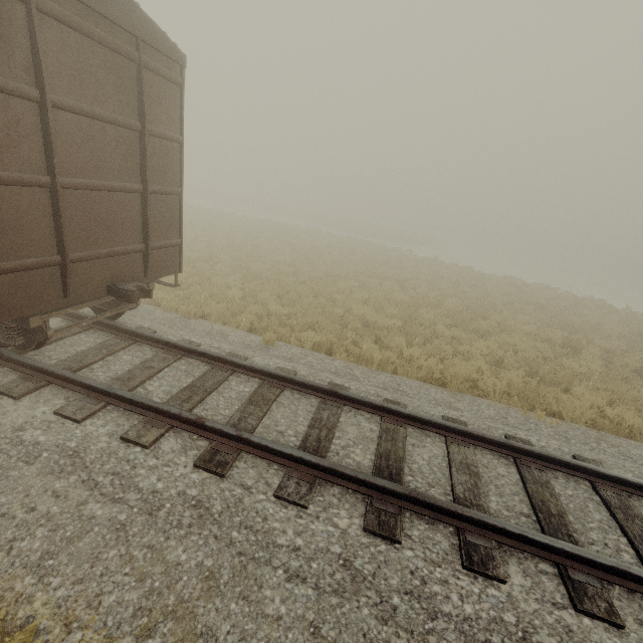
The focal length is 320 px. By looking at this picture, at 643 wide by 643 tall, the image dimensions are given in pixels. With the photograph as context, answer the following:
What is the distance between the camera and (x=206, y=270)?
11734 mm

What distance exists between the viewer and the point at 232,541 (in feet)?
10.2

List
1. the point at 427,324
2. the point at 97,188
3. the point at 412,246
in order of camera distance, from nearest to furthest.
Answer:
the point at 97,188 → the point at 427,324 → the point at 412,246

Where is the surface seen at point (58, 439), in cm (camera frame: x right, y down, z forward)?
(-305, 137, 373)

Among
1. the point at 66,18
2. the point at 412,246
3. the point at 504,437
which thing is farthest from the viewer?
the point at 412,246

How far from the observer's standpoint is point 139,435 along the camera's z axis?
3.88m

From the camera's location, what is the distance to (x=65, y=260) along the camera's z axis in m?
4.11

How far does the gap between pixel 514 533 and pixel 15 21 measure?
7187 mm

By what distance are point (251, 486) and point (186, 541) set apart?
2.49ft

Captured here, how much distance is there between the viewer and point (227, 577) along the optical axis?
112 inches

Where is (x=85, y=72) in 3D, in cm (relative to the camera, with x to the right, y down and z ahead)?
(-286, -302, 390)

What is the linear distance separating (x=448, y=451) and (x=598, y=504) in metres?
1.92

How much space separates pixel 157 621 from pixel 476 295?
15.2 metres

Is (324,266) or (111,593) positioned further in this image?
(324,266)

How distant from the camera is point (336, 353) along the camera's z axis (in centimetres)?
793

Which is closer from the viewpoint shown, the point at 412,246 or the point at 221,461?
the point at 221,461

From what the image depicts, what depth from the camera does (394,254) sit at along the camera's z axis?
24.8 m

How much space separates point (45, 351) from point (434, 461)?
625 centimetres

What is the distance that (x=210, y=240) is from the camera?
18328mm

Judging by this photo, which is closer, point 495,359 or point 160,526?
point 160,526

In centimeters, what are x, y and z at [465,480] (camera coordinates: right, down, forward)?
(184, 203, 410)

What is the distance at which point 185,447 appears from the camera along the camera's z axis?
12.8 ft
